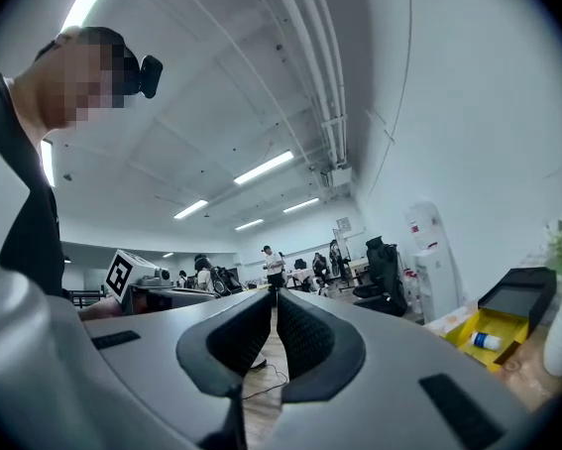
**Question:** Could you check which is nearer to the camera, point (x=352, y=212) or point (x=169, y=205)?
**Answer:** point (x=169, y=205)

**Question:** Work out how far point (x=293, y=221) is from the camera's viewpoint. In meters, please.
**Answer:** 5.58

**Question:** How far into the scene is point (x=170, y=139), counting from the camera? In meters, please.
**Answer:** 2.26

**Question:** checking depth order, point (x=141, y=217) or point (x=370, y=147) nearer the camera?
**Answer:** point (x=370, y=147)

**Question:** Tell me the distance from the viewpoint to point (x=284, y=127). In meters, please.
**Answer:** 2.71

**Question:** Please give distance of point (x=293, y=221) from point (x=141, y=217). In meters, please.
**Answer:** 5.19

